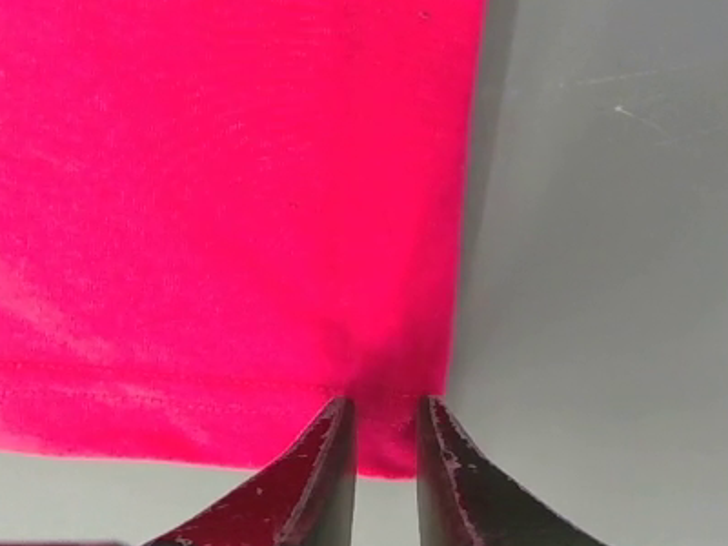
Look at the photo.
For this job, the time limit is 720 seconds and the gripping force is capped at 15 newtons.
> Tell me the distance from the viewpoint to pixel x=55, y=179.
0.136 metres
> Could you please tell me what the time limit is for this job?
720 seconds
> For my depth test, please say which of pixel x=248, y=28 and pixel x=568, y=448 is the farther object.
Pixel x=568, y=448
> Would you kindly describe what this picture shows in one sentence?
A bright pinkish-red piece of fabric with a stitched hem lies on a plain grey surface, with the two dark fingers of a gripper at its bottom edge near a corner.
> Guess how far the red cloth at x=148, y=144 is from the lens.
0.131 metres
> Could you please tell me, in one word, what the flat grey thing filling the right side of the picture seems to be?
Surface
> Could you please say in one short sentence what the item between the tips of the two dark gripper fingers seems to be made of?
It seems to be made of soft woven or knitted fabric.
